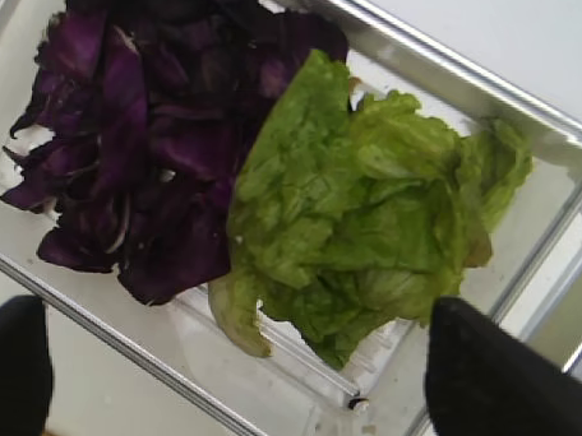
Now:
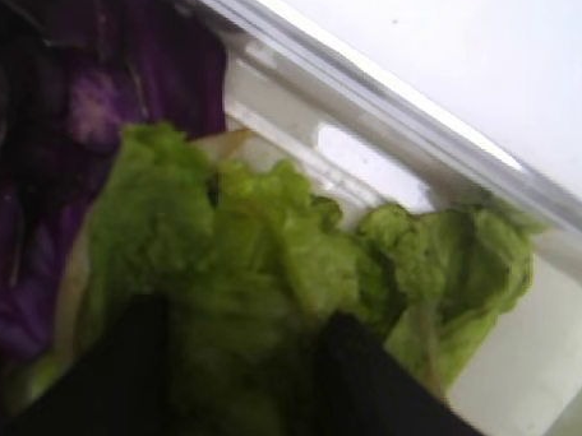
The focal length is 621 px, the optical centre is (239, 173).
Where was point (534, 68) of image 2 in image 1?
[533, 49]
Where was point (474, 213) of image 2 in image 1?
[494, 125]
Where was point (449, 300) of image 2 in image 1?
[485, 181]
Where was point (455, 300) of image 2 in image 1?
[488, 182]
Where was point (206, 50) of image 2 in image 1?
[337, 43]
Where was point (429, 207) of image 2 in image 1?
[471, 132]
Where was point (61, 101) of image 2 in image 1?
[257, 75]
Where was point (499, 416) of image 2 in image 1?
[526, 269]
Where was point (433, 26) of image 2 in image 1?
[469, 28]
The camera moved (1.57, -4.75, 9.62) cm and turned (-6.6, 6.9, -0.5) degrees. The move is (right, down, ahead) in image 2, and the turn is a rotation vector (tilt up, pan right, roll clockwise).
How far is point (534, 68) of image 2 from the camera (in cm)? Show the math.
In image 1: (533, 49)
Lens distortion: small
Without the rotation = (533, 49) rotated by (6.6, -6.9, 0.5) degrees = (454, -17)
Disparity in y = -17 - 68 = -85 px
Pixels from centre = -17 - 173 = -190 px
Depth = (focal length * move down - pixels from centre * move ahead) / disparity = (621 * (-4.75) - (-190) * 9.62) / (-85) = (-2949.75 - (-1827.8)) / (-85) = -1121.95 / (-85) = 13.2 cm
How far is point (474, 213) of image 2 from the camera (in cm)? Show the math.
In image 1: (494, 125)
Lens distortion: small
Without the rotation = (494, 125) rotated by (6.6, -6.9, 0.5) degrees = (414, 57)
Disparity in y = 57 - 213 = -156 px
Pixels from centre = 57 - 173 = -116 px
Depth = (focal length * move down - pixels from centre * move ahead) / disparity = (621 * (-4.75) - (-116) * 9.62) / (-156) = (-2949.75 - (-1115.92)) / (-156) = -1833.83 / (-156) = 11.8 cm
